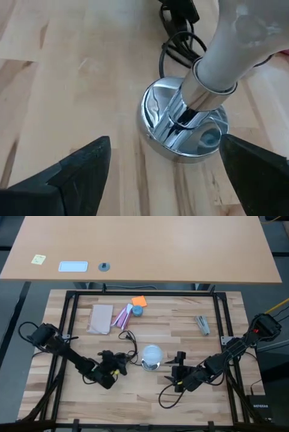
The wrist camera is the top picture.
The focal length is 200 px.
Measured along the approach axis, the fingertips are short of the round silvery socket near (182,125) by 8 cm.
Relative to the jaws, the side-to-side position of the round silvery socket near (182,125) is 2 cm to the right.
